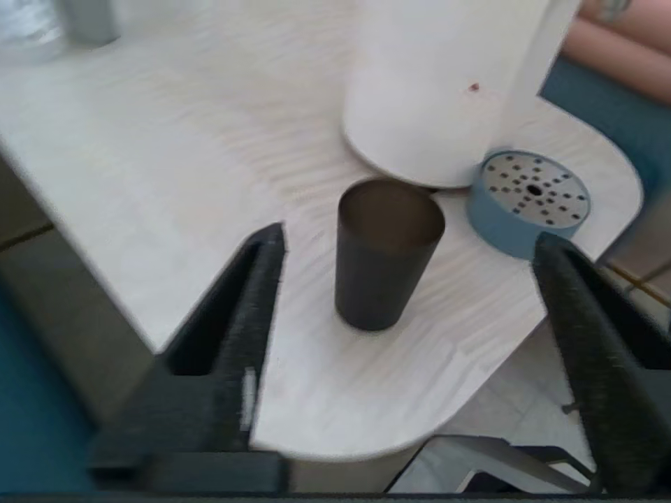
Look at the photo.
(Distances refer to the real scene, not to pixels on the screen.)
the point at (314, 249) ↔ the point at (525, 231) distance: 21 centimeters.
depth order the point at (563, 289) vs the point at (314, 249) - farther: The point at (314, 249).
point-to-point distance the point at (456, 47)–the point at (643, 327): 36 centimeters.
distance from camera to the point at (525, 231): 45 centimeters.
range delta the point at (452, 240) minus the point at (456, 47): 8 centimeters.
